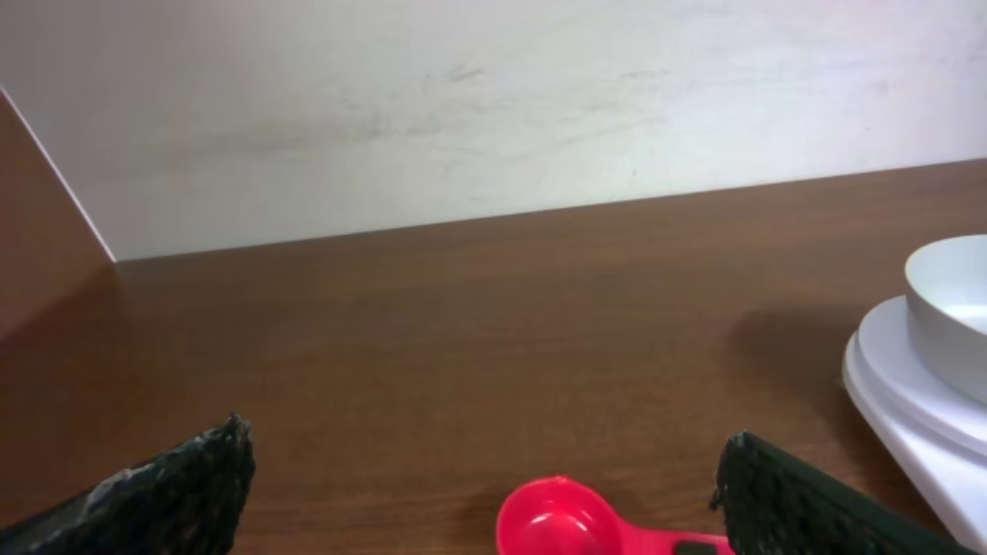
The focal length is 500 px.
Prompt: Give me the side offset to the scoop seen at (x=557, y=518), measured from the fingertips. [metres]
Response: Right: 0.032 m

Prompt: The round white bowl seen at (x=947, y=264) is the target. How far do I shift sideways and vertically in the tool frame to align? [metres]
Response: Right: 0.264 m, down: 0.047 m

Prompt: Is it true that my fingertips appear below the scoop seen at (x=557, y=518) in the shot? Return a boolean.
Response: False

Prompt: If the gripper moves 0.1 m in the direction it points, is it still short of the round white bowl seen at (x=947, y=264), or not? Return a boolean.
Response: True

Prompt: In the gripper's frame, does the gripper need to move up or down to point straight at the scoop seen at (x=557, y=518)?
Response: Down

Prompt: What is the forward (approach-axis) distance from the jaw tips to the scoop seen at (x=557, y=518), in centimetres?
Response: ~10.0 cm

